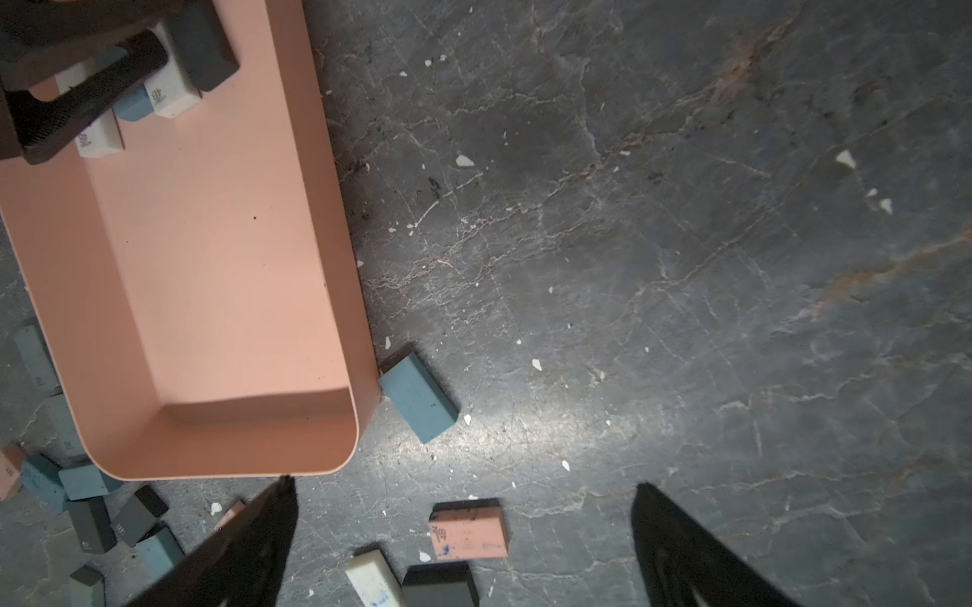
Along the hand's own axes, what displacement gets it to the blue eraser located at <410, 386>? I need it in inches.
In the end effector's own frame, reaching the blue eraser located at <410, 386> takes a move of 1.4 inches to the left, 1.4 inches down and 3.5 inches forward.
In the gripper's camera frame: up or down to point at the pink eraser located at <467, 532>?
Shift down, then it points at the pink eraser located at <467, 532>.
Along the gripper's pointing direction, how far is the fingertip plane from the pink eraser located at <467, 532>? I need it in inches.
Close to 2.4 inches.
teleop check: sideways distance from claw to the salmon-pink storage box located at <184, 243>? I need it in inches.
7.1 inches to the left.
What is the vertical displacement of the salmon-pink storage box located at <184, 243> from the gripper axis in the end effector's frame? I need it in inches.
Just 1.0 inches up.
